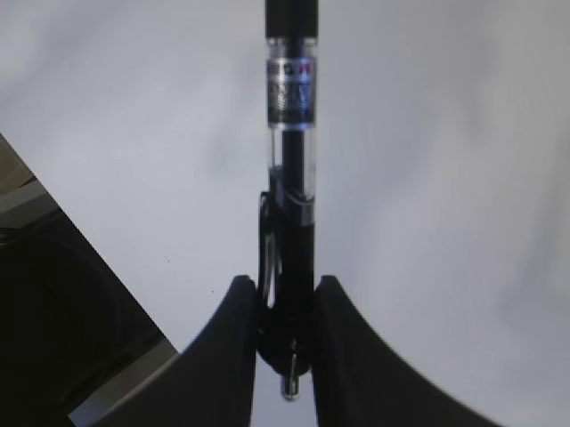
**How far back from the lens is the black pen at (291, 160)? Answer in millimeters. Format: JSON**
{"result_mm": 97}

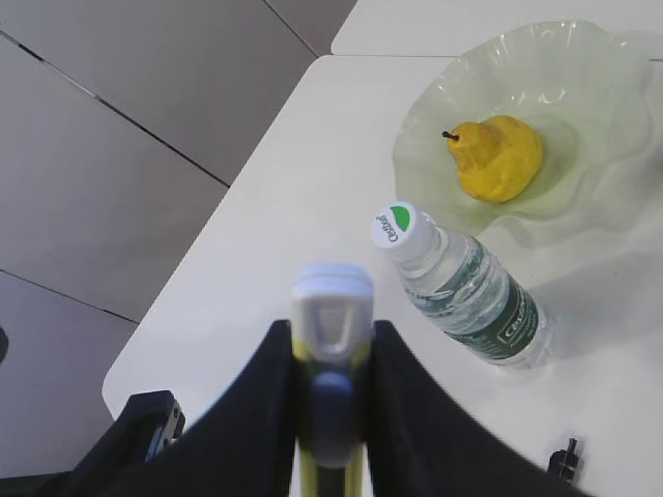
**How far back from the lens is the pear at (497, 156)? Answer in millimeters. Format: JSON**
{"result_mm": 418}

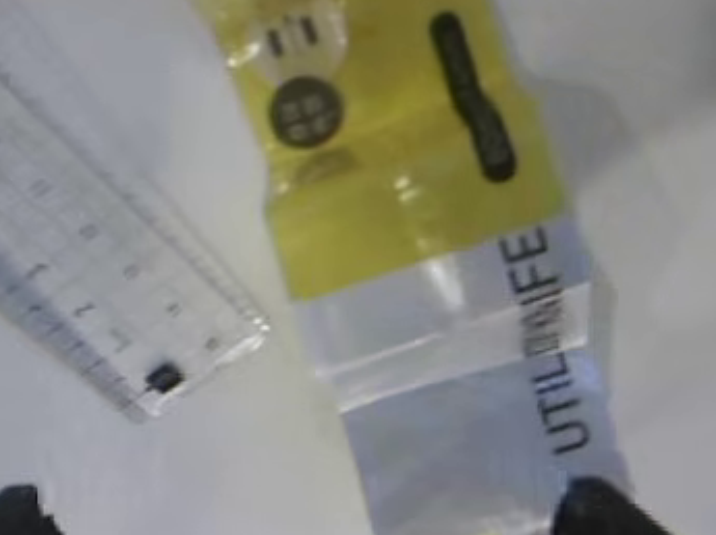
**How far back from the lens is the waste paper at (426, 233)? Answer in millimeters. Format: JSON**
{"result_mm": 137}

